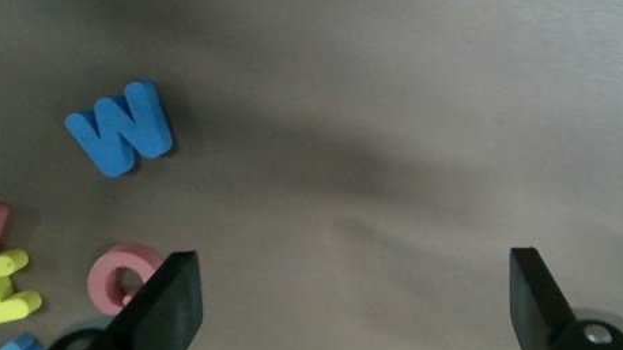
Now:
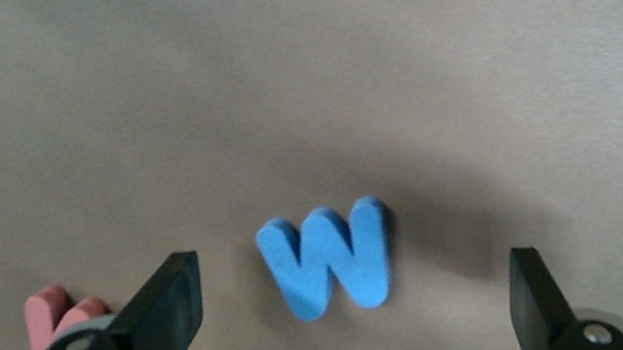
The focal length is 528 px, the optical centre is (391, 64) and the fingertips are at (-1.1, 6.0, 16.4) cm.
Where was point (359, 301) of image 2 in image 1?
[146, 153]
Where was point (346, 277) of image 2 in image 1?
[132, 138]
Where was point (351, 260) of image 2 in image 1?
[133, 125]
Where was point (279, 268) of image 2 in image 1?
[86, 143]
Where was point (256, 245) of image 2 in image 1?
[66, 128]
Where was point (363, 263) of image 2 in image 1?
[143, 126]
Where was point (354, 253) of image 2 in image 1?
[134, 119]
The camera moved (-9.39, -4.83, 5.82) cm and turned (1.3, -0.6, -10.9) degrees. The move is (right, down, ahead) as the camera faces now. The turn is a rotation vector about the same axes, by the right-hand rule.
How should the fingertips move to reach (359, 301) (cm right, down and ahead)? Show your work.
Same point in image 1: (146, 153)
Lens distortion: small
With the camera's turn undone = (146, 153) rotated by (-1.3, 0.6, 10.9) degrees = (138, 117)
Disparity in x = 138 − 359 = -221 px
Pixels from centre = 138 − 391 = -253 px
Depth = (focal length × move right − pixels from centre × move ahead) / disparity = (528 × (-9.39) − (-253) × 5.82) / (-221) = (-4957.92 − (-1472.46)) / (-221) = -3485.46 / (-221) = 15.8 cm
Right of the camera = (x − centre x) × depth / focal length = (359 − 391) × 15.8 / 528 = -1.0 cm
Down from the camera = (y − centre y) × depth / focal length = (301 − 64) × 15.8 / 528 = 7.1 cm
Offset = (right, down, depth) − fingertips = (-1.0, 7.1, 15.8) − (-1.1, 6.0, 16.4) = (0.1, 1.1, -0.6) cm
Between the fingers? maybe
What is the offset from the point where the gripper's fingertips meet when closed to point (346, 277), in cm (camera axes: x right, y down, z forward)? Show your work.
Same point in image 1: (132, 138)
Lens distortion: small
With the camera's turn undone = (132, 138) rotated by (-1.3, 0.6, 10.9) degrees = (128, 100)
Disparity in x = 128 − 346 = -218 px
Pixels from centre = 128 − 391 = -263 px
Depth = (focal length × move right − pixels from centre × move ahead) / disparity = (528 × (-9.39) − (-263) × 5.82) / (-218) = (-4957.92 − (-1530.66)) / (-218) = -3427.26 / (-218) = 15.7 cm
Right of the camera = (x − centre x) × depth / focal length = (346 − 391) × 15.7 / 528 = -1.3 cm
Down from the camera = (y − centre y) × depth / focal length = (277 − 64) × 15.7 / 528 = 6.3 cm
Offset = (right, down, depth) − fingertips = (-1.3, 6.3, 15.7) − (-1.1, 6.0, 16.4) = (-0.2, 0.3, -0.7) cm
Between the fingers? yes
